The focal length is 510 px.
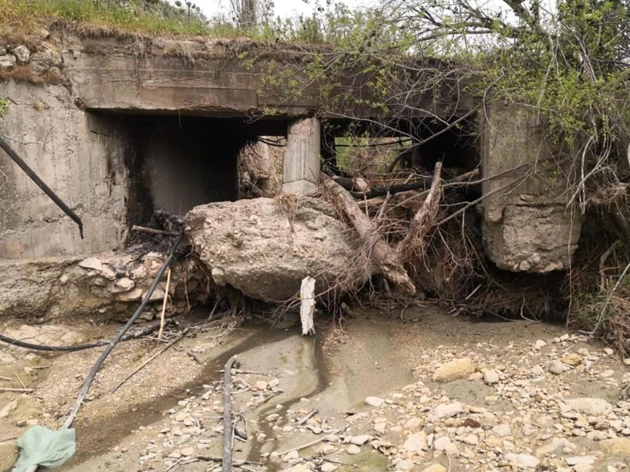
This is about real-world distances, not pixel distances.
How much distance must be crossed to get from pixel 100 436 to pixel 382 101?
4.07m

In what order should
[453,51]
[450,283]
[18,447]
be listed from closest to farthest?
[18,447], [453,51], [450,283]

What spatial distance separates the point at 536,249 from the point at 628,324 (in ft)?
3.59

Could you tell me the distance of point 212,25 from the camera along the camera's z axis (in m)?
5.83

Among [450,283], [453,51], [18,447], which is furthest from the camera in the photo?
[450,283]

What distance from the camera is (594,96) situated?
4187 millimetres

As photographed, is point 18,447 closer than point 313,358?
Yes

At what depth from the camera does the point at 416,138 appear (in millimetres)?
5875

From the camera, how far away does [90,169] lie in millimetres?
5492

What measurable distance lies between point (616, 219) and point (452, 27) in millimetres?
2426

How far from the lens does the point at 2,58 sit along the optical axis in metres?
5.09

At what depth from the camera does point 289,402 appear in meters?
4.23

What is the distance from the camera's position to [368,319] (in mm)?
5639

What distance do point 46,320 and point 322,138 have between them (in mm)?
3673

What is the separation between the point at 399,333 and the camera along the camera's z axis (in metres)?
5.32

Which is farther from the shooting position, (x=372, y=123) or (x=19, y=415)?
(x=372, y=123)

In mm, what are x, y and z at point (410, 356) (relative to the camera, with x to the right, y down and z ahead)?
(904, 1135, 4830)

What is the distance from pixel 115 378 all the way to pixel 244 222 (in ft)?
6.30

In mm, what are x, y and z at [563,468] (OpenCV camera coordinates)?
(1431, 1343, 2946)

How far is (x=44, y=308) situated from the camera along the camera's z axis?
5.39m

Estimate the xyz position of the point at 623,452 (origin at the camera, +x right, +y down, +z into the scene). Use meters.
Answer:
(1.82, 1.28, 3.01)

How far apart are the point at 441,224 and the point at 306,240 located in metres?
1.49
